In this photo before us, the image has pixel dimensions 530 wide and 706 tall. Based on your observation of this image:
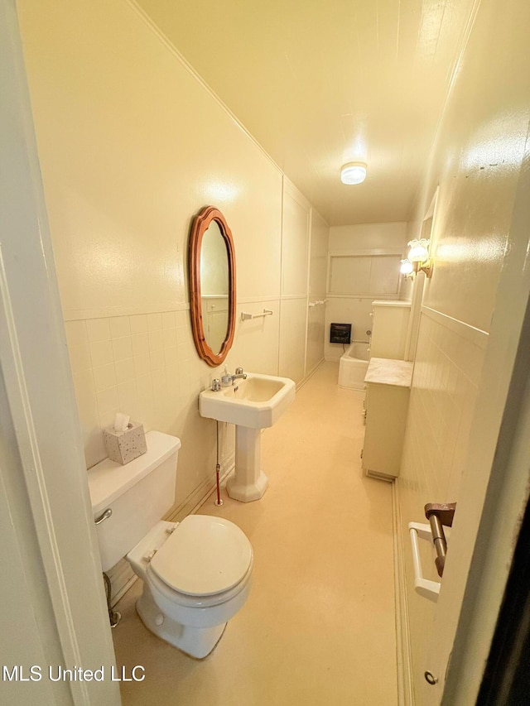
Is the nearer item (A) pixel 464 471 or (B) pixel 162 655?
(A) pixel 464 471

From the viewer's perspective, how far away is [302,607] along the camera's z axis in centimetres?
124

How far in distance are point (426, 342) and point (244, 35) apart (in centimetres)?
173

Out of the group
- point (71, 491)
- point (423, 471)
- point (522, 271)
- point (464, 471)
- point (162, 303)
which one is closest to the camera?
point (522, 271)

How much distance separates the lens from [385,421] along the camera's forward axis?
195 centimetres

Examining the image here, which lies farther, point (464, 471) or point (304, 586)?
point (304, 586)

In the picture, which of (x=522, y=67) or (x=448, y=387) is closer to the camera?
(x=522, y=67)

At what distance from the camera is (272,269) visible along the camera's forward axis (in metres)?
2.62

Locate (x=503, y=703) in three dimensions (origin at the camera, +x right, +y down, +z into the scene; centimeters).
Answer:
(26, 38, 29)

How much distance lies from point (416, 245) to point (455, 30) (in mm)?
957

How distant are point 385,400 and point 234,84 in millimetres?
2177

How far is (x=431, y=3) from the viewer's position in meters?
1.06

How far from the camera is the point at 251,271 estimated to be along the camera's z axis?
2205 millimetres

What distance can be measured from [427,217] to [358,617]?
255 cm

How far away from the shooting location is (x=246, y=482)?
1.86 m

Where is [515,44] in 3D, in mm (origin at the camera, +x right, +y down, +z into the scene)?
(591, -729, 627)

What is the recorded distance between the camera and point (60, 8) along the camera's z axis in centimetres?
87

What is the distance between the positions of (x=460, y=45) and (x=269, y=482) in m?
2.67

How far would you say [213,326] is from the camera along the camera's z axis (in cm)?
176

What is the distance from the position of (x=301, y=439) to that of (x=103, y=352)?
2020 millimetres

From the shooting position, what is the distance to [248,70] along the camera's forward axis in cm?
141

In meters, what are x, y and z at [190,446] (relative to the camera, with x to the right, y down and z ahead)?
(-0.47, 0.59, 1.67)

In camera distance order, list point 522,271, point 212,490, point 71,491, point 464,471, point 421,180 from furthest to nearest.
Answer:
point 421,180 → point 212,490 → point 71,491 → point 464,471 → point 522,271
